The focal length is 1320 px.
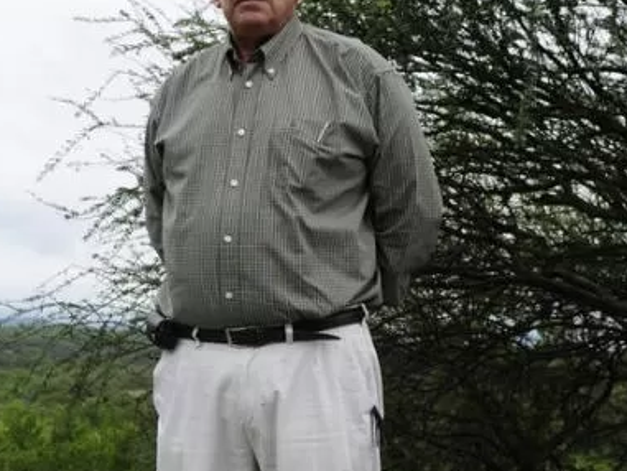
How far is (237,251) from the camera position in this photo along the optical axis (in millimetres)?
3119

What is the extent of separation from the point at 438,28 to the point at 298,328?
3894 millimetres

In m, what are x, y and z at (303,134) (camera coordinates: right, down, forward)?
(-0.03, -0.24, 3.18)

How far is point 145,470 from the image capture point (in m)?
11.4

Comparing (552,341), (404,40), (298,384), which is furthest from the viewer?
(552,341)

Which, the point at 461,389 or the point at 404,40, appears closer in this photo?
the point at 404,40

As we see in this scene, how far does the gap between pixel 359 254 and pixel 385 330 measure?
495cm

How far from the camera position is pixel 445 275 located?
7.85 m

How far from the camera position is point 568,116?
23.4 feet

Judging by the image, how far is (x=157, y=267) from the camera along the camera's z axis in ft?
25.4

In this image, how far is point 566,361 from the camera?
8.92 m

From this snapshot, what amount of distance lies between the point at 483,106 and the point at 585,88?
0.62m

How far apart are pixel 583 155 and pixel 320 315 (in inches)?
173

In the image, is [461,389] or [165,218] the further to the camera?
[461,389]

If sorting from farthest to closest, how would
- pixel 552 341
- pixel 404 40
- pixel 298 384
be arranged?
pixel 552 341 → pixel 404 40 → pixel 298 384

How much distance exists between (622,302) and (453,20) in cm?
216

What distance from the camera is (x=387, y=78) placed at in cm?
329

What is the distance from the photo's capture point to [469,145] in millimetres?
7218

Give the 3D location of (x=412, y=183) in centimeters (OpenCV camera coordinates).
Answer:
(24, -12, 326)

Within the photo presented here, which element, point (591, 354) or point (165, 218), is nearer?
point (165, 218)

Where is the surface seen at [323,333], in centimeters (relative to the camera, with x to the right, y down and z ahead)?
(2, 23, 309)

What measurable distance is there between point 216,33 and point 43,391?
2807mm

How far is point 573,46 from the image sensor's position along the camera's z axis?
6.82 metres
